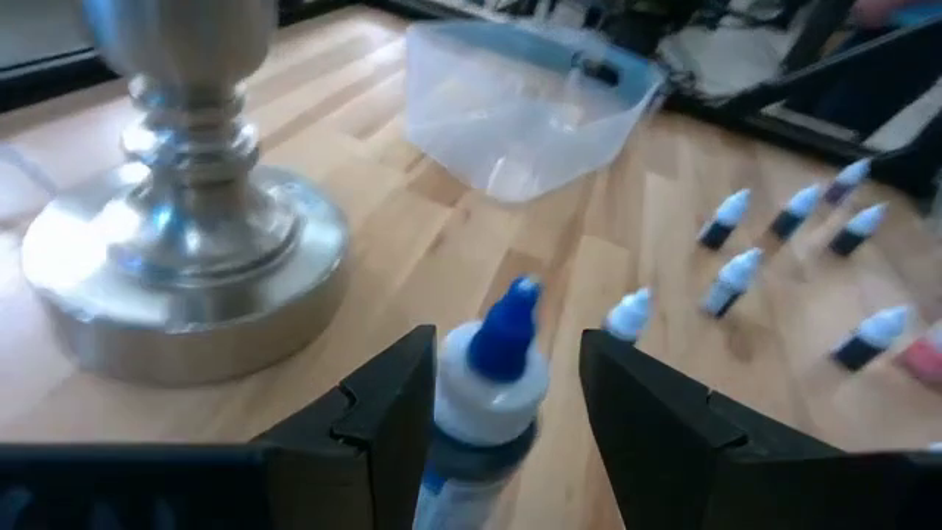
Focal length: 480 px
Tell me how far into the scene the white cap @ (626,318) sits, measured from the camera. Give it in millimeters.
~235mm.
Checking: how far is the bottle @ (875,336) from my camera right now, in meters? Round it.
~0.28m.
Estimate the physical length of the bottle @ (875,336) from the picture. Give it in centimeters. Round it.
~5cm.
